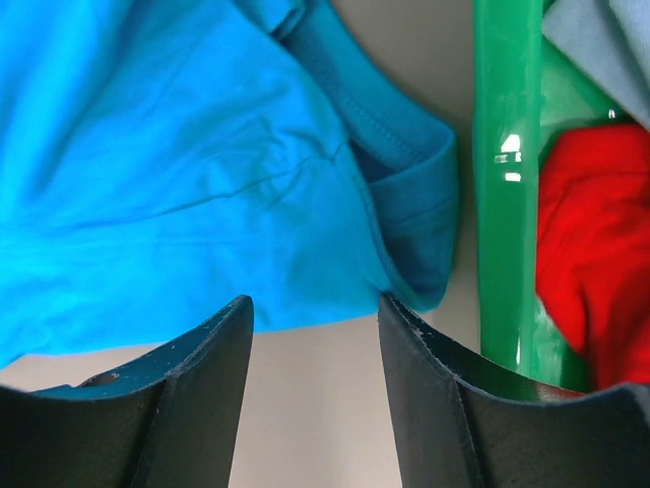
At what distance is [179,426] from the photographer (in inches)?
2.76

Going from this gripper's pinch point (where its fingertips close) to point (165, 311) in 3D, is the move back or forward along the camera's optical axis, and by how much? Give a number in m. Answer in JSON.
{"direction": "forward", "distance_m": 0.032}

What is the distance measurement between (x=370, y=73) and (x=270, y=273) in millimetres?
84

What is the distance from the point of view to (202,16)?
13.9 centimetres

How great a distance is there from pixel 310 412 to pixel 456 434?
0.480 feet

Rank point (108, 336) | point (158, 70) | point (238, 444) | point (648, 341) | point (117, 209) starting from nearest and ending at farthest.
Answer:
point (648, 341) < point (158, 70) < point (117, 209) < point (108, 336) < point (238, 444)

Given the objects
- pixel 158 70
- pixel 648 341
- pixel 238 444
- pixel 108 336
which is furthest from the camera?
pixel 238 444

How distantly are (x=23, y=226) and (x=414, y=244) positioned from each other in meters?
0.17

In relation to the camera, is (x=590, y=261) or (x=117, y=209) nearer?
(x=590, y=261)

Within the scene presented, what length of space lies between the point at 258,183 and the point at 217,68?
0.143 ft

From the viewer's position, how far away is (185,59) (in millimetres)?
145

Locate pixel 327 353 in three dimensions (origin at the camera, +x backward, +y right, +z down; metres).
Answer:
(-0.185, 0.001, 0.049)

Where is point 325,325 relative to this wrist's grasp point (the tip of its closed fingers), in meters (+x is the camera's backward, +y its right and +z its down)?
(-0.031, 0.004, 0.015)

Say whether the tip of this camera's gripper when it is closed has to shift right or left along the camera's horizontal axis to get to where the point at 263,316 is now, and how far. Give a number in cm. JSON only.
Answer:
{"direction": "left", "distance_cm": 2.3}

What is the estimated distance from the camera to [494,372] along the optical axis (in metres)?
0.08

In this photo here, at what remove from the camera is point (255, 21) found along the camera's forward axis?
0.443 feet

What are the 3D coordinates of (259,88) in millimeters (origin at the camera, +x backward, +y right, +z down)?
(-142, -23, -57)

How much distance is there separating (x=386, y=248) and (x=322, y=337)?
56 millimetres

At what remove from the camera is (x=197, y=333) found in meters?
0.10

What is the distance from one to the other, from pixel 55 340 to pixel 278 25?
17.8 cm

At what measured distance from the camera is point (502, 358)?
0.12 meters

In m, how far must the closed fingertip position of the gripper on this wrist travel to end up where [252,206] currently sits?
0.04

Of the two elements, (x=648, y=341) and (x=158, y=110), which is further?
(x=158, y=110)

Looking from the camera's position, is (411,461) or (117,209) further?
(117,209)

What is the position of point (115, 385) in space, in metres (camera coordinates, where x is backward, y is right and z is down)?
(-0.067, -0.036, 0.024)

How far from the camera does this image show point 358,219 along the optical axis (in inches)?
5.66

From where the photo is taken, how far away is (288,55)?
0.447 feet
